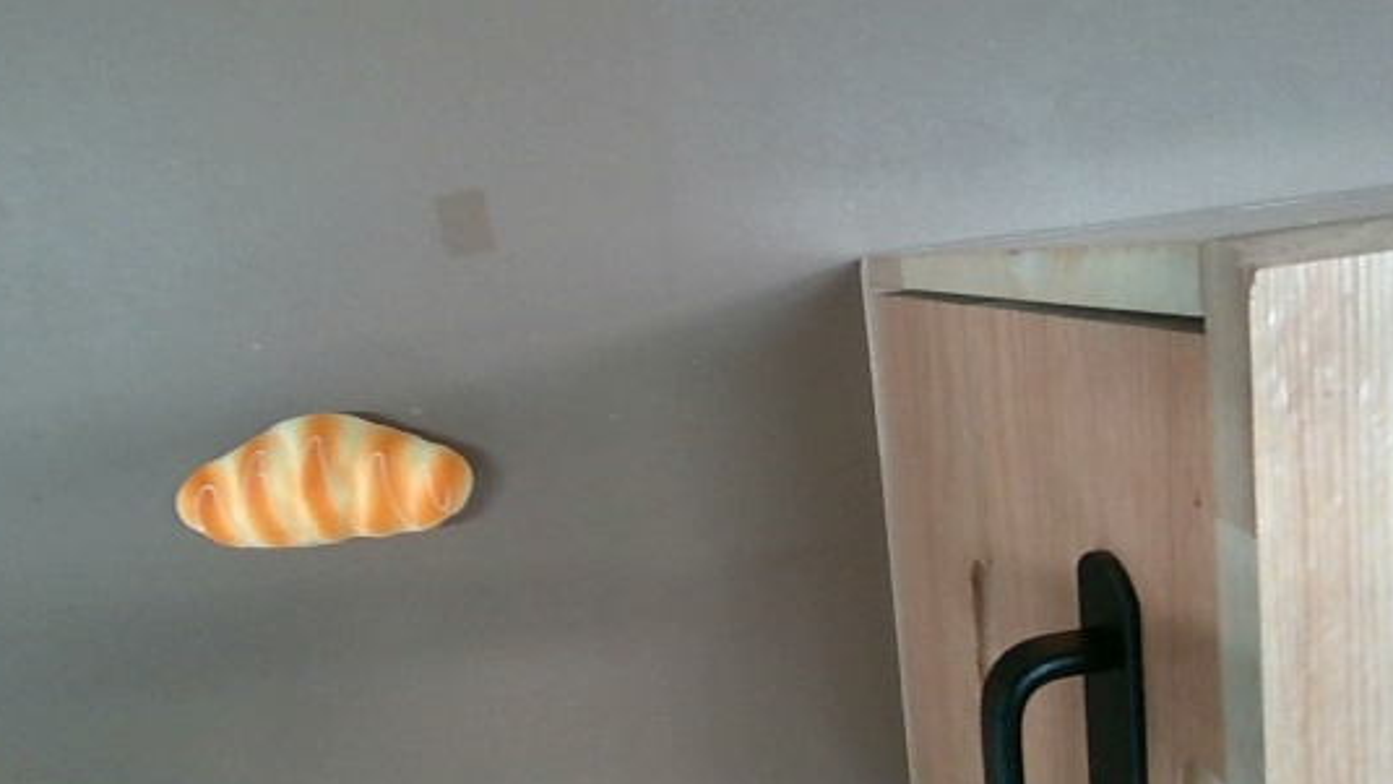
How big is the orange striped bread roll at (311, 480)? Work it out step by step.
Physical span ≈ 13.3 cm
Edges: (186, 480), (472, 480)
Span in the image = 472 - 186 = 286 px
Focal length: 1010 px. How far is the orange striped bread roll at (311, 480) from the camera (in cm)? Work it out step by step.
Distance from the camera = focal length * physical span / span in the image = 1010 * 13.3 / 286 = 47.0 cm
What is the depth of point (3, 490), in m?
0.494
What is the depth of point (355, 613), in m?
0.510
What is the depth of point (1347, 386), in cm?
17.2
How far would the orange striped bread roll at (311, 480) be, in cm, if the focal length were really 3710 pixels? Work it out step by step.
Distance from the camera = focal length * physical span / span in the image = 3710 * 13.3 / 286 = 172.5 cm
